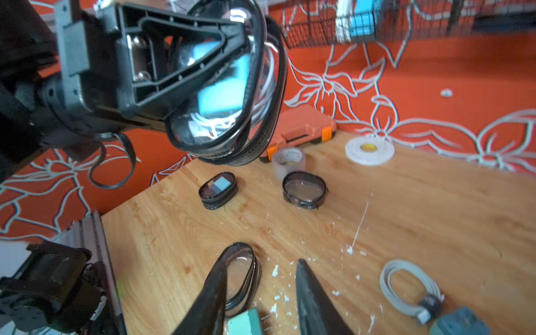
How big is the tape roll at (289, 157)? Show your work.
Actual size ≈ 9.5 cm
Edge pixels: (273, 168), (304, 154)
Size in pixels = √((304 - 273)² + (168 - 154)²) = 34 px
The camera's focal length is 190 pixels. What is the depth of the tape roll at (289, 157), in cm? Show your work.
Depth = focal length × actual size / size in pixels = 190 × 9.5 / 34 = 53.1 cm
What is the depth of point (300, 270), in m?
0.090
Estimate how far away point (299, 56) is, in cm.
68.2
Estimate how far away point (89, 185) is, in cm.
54.9
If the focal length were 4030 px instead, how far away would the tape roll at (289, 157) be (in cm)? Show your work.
Depth = focal length × actual size / size in pixels = 4030 × 9.5 / 34 = 1126.0 cm
